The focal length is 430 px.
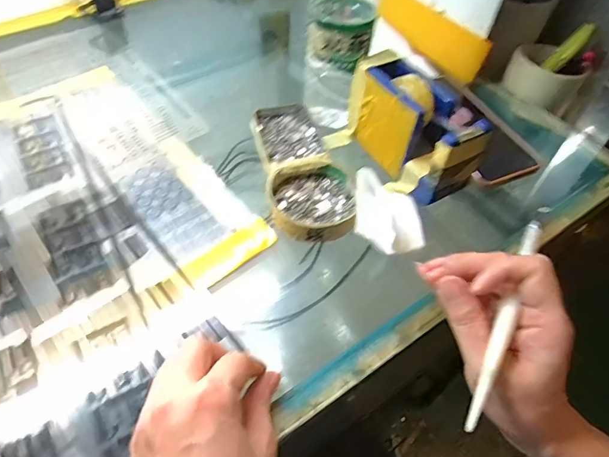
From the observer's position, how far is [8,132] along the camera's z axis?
0.44 meters

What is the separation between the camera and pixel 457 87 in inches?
20.19

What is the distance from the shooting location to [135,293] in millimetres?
330

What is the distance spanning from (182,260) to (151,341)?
0.230 ft

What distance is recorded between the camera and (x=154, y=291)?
1.090 ft

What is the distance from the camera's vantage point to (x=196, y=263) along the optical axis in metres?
0.35

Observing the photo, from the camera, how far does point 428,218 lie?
0.70 metres

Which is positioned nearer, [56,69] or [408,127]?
[408,127]

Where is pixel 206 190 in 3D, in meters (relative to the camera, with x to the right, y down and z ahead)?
(-0.091, -0.035, 0.401)

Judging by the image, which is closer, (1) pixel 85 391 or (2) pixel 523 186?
(1) pixel 85 391

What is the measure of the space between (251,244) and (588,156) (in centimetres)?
37.7

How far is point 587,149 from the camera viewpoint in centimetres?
46.6

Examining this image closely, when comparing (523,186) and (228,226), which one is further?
(523,186)

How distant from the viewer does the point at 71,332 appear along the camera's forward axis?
1.013 feet

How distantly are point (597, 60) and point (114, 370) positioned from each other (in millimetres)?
594

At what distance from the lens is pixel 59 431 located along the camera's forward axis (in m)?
0.27

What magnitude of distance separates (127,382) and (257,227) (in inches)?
6.15

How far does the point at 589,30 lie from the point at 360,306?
45.5 cm

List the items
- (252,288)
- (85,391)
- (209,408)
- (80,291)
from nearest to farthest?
(209,408), (85,391), (80,291), (252,288)

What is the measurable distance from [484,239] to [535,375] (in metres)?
0.43

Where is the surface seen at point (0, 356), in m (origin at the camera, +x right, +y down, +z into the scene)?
(-0.209, 0.088, 0.295)

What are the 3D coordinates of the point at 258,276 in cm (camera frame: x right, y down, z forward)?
(-7.4, 7.7, 69.0)

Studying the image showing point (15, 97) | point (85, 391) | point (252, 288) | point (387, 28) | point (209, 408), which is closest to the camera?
point (209, 408)
